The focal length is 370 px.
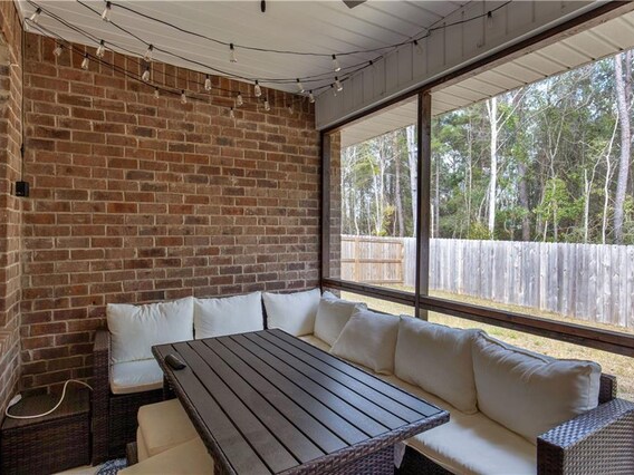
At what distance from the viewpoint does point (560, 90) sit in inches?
106

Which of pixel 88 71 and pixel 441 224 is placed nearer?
pixel 88 71

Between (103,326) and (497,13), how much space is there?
3528 millimetres

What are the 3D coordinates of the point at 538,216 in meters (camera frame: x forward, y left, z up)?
(2.66, -1.59, 0.15)

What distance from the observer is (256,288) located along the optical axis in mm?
3638

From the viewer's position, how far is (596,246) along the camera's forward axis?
7.18 feet

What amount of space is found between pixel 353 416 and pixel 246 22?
249 centimetres

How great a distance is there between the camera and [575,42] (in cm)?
219

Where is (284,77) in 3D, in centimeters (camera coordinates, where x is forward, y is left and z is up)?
(343, 31, 150)

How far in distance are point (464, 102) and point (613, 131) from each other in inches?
47.9

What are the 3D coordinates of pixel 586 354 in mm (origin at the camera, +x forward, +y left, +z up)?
(2292, -1662, -720)

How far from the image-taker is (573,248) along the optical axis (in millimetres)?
2362

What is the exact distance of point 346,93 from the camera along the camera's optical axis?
353 cm

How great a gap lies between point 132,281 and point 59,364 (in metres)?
0.77

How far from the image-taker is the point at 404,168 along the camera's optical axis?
20.3ft

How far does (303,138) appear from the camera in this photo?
392 cm

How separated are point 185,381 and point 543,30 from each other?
2646 mm

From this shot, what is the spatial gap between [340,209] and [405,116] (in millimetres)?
1170

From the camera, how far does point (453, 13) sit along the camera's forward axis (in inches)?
95.4

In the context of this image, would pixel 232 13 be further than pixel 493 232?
No

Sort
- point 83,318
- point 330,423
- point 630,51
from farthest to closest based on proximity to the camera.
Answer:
point 83,318 → point 630,51 → point 330,423

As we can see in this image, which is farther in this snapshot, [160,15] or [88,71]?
[88,71]

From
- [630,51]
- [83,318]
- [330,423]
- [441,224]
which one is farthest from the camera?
[441,224]
